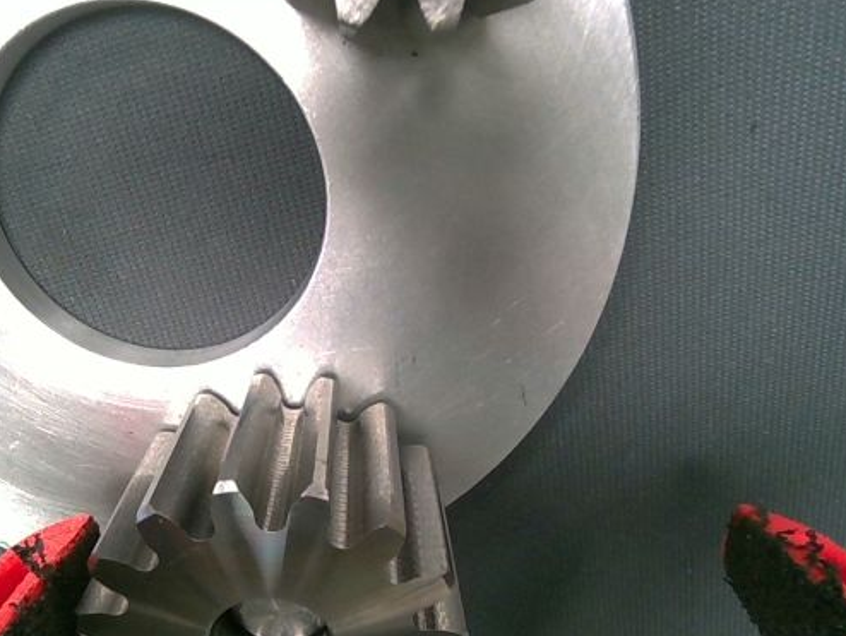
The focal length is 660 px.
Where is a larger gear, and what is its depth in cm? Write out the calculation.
Pixel: (274, 595)
Edges: (81, 610), (447, 539)
Span in pixels = sqrt((447 - 81)^2 + (610 - 539)^2) = 373 px
Physical span: about 4.6 cm
Depth = focal length * physical span / span in pixels = 660 * 4.6 / 373 = 8.1 cm
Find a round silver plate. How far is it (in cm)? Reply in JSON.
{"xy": [480, 150], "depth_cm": 8.8}
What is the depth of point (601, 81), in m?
0.085
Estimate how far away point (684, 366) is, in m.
0.112
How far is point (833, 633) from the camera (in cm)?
7.5
